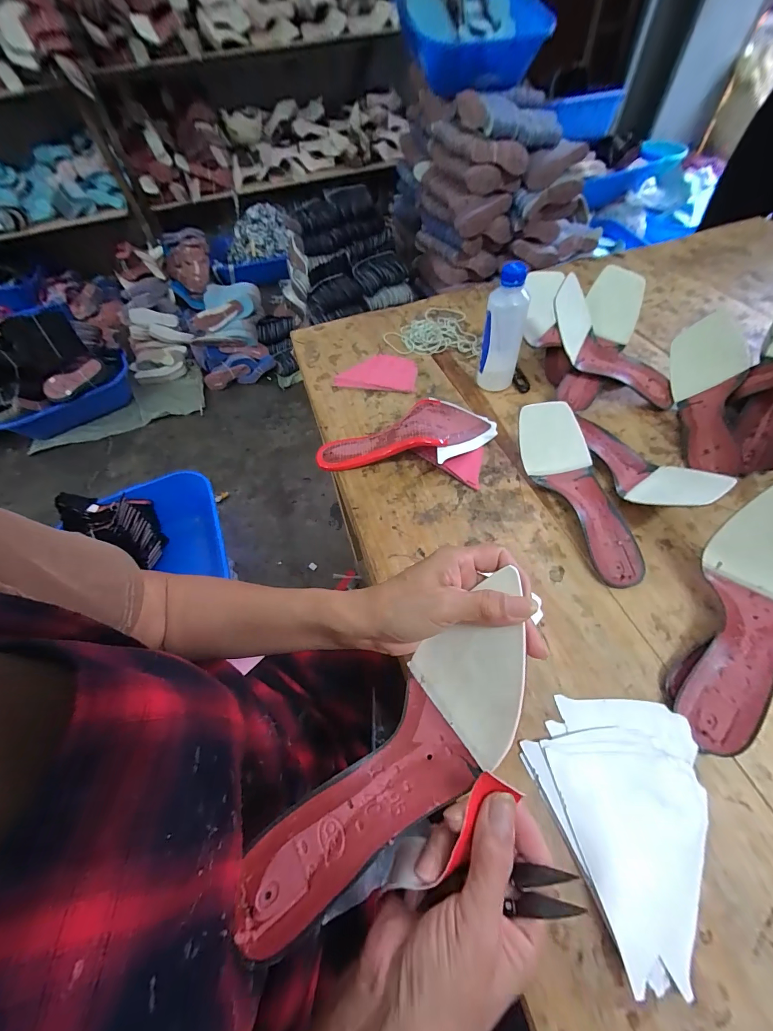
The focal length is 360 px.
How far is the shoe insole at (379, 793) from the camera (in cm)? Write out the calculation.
Edges: (524, 628), (246, 960)
True size ≈ 29.2 cm
Size in pixels = √((524 - 246)² + (960 - 628)²) = 433 px
Distance from the camera = focal length × true size / size in pixels = 360 × 29.2 / 433 = 24.3 cm
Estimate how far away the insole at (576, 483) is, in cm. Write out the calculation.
Edges: (530, 404), (620, 588)
True size ≈ 25.0 cm
Size in pixels = √((620 - 530)² + (588 - 404)²) = 205 px
Distance from the camera = focal length × true size / size in pixels = 360 × 25.0 / 205 = 43.9 cm
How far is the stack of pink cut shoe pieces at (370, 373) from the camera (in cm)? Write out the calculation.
Edges: (335, 377), (416, 382)
True size ≈ 14.3 cm
Size in pixels = √((416 - 335)² + (382 - 377)²) = 81 px
Distance from the camera = focal length × true size / size in pixels = 360 × 14.3 / 81 = 63.6 cm
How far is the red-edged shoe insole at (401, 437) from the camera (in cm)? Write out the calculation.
Edges: (320, 447), (496, 435)
True size ≈ 25.4 cm
Size in pixels = √((496 - 320)² + (447 - 435)²) = 176 px
Distance from the camera = focal length × true size / size in pixels = 360 × 25.4 / 176 = 52.0 cm
